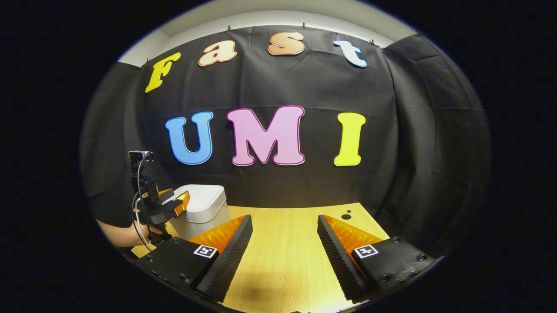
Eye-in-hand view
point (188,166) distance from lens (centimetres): 69
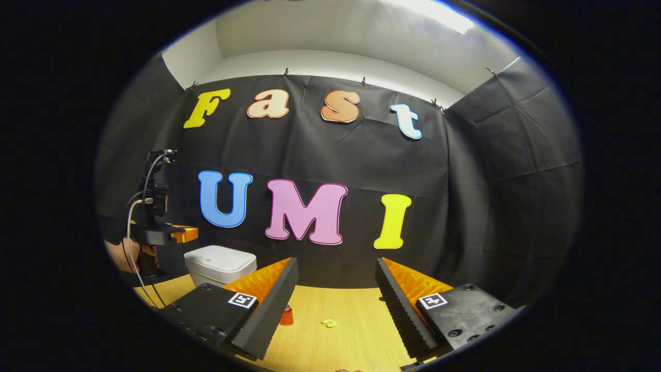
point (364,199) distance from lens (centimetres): 83
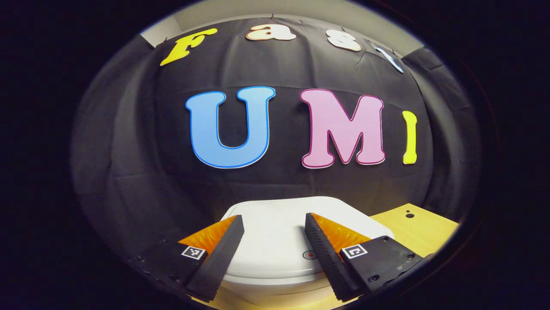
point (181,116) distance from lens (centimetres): 42
